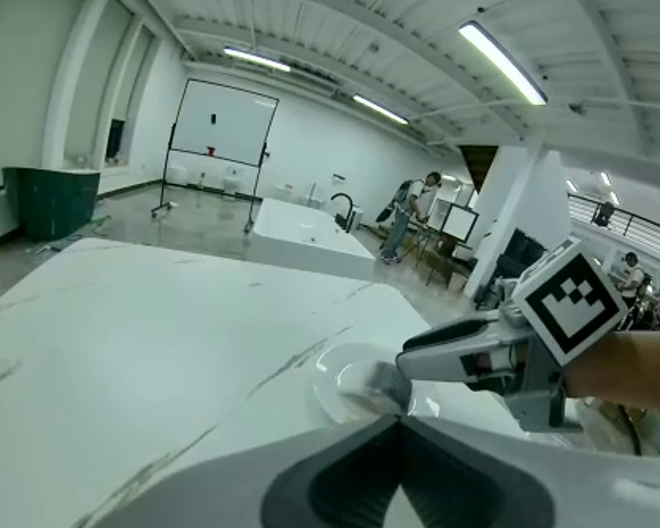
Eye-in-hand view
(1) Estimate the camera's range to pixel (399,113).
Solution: 174 inches
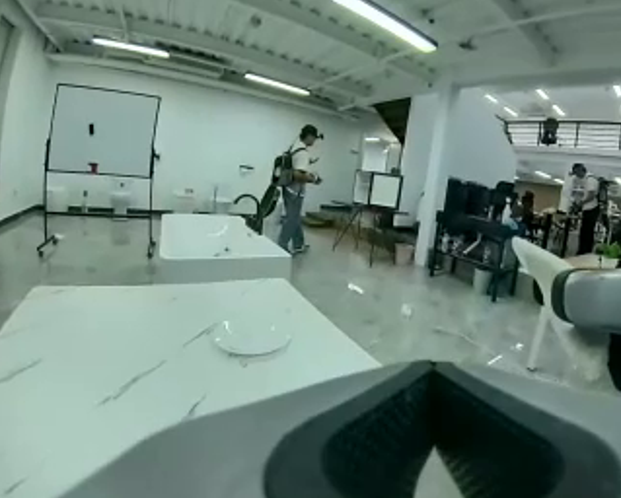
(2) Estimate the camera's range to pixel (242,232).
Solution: 107 inches
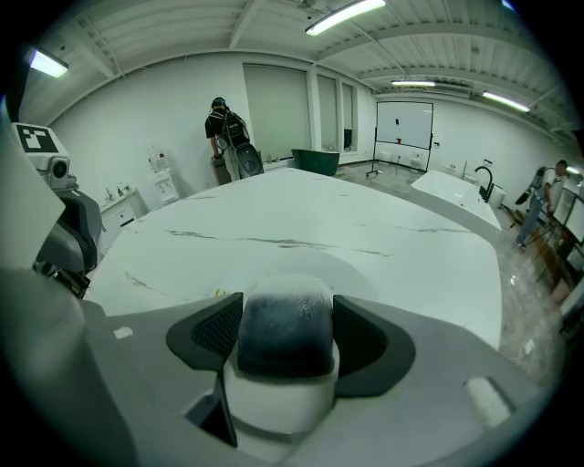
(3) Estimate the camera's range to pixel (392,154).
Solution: 153 inches
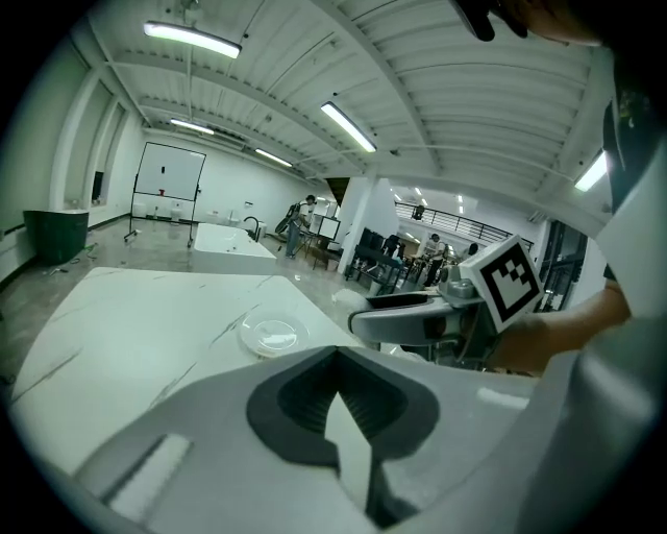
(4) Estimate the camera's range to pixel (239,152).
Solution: 142 inches
